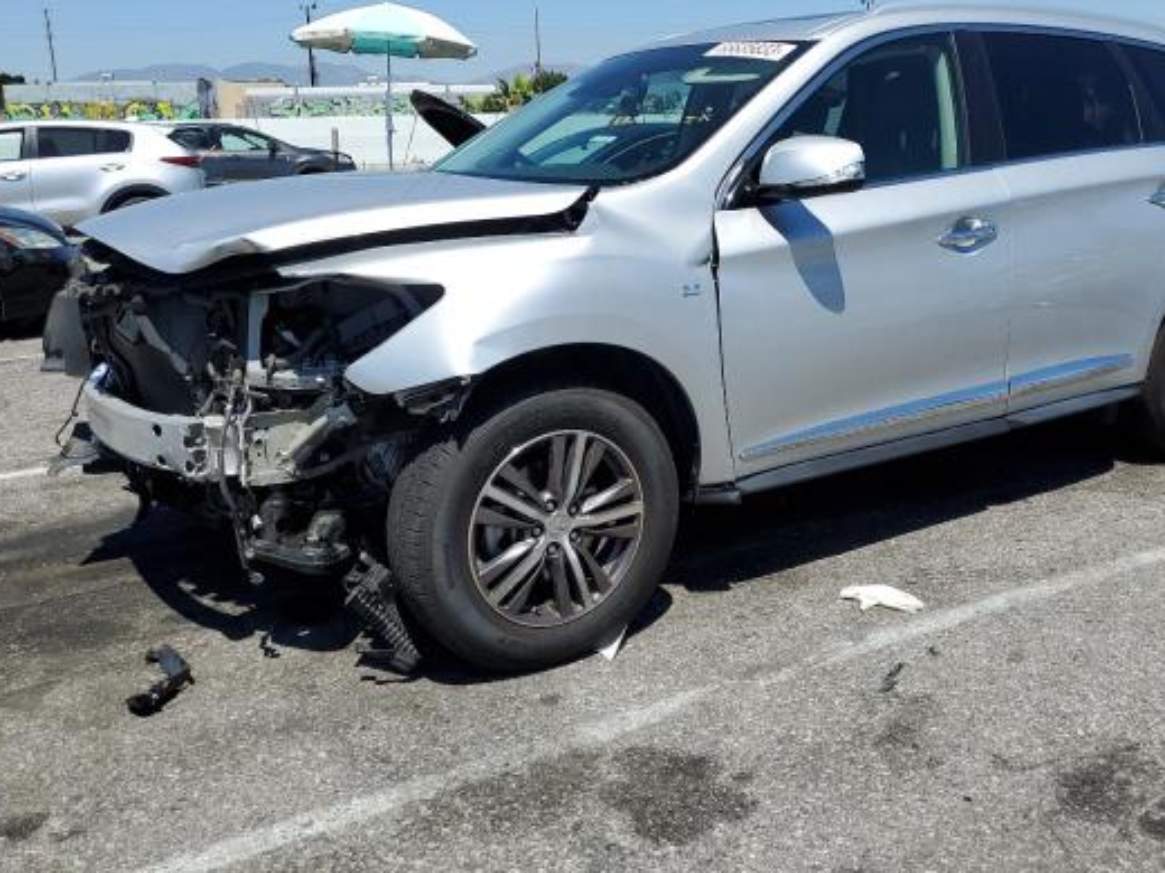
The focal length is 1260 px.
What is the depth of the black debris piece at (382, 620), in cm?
338.7
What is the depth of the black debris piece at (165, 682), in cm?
348.0
